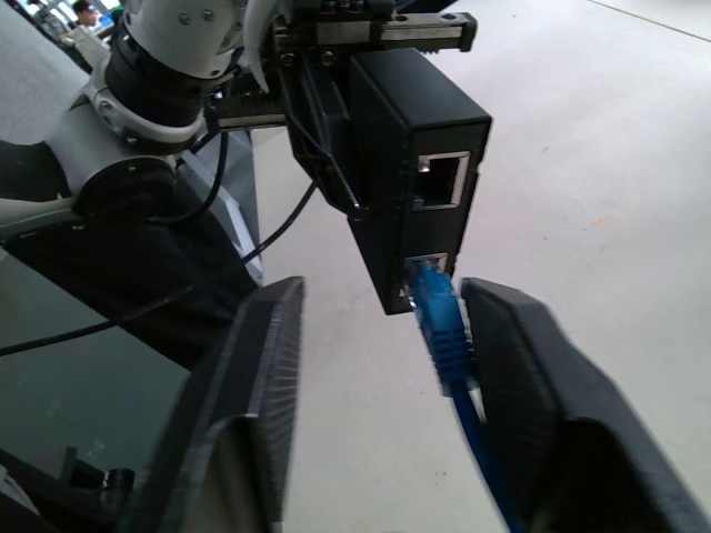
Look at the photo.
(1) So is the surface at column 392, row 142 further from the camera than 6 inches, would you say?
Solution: No.
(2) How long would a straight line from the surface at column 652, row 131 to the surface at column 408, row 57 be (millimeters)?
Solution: ~234 millimeters.
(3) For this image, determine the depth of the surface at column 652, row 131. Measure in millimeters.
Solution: ~270 millimeters.
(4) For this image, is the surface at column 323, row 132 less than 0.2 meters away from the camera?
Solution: Yes.
